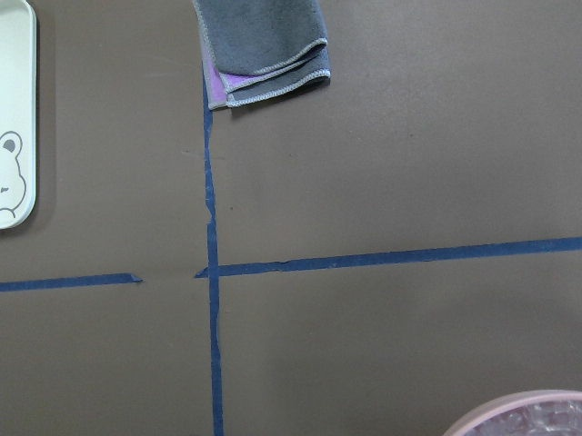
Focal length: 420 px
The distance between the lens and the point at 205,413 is 37.7 cm.
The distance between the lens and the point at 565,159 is 33.4 cm.
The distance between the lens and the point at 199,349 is 38.5 cm.
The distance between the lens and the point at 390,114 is 37.1 cm.
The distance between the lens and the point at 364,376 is 34.9 cm.
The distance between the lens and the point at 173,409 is 38.4 cm.
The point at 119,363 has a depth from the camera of 40.2 cm.
